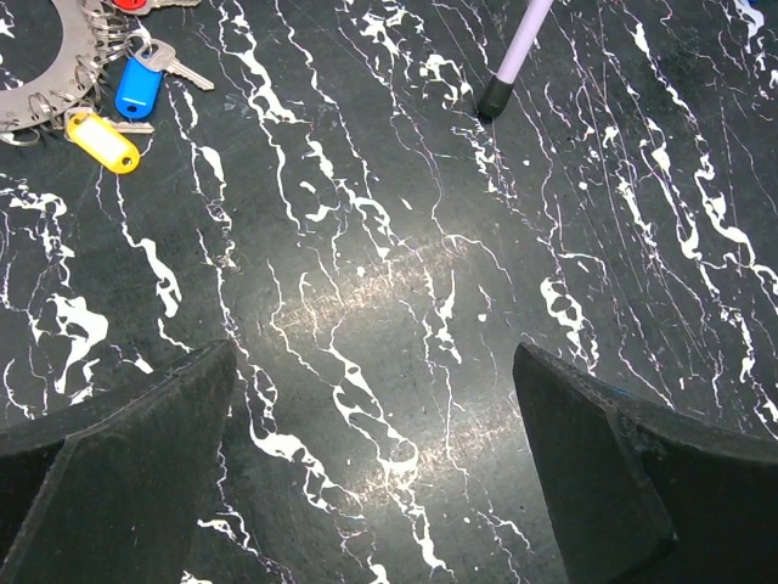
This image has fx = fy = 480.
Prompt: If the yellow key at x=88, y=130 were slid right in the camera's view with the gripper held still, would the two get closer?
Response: yes

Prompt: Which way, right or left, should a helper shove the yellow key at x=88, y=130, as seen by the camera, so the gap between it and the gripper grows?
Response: left

